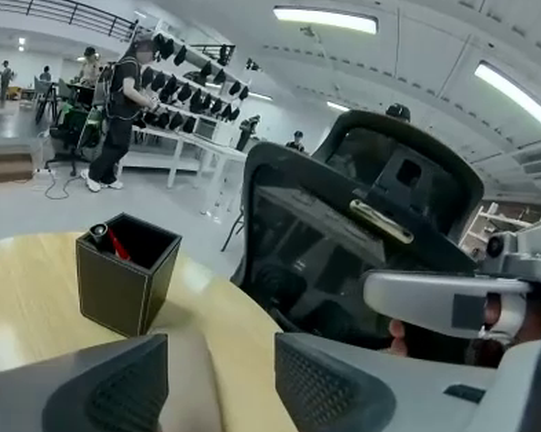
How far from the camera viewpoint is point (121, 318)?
180mm

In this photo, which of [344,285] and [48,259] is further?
[344,285]

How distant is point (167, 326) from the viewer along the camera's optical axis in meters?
0.234

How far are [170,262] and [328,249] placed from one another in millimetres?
286

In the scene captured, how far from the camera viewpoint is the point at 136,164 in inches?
99.61

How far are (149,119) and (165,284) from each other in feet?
9.316

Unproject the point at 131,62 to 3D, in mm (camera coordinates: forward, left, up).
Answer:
(1401, 1189, 1449)

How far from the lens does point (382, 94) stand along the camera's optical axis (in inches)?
145.11

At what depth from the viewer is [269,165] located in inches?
14.58

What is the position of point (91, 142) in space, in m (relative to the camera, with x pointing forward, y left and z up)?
(1.889, 2.110, 0.954)

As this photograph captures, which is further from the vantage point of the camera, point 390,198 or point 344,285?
point 344,285

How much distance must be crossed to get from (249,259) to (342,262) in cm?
24.0

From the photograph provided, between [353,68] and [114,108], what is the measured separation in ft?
11.991

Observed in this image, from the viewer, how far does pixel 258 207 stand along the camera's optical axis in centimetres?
44.0

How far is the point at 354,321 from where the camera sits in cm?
44.6

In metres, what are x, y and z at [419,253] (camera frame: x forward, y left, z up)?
(0.256, -0.202, -0.047)

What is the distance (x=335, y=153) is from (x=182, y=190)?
2.737 meters

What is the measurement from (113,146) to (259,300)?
2.050 m

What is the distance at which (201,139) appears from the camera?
2.315m

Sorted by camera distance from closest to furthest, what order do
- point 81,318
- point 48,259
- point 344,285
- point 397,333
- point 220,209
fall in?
1. point 397,333
2. point 81,318
3. point 48,259
4. point 344,285
5. point 220,209

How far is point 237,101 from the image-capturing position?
350.0 centimetres

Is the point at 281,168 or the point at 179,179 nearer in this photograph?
the point at 281,168

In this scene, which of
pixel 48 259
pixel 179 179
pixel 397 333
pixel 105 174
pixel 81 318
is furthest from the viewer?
pixel 179 179
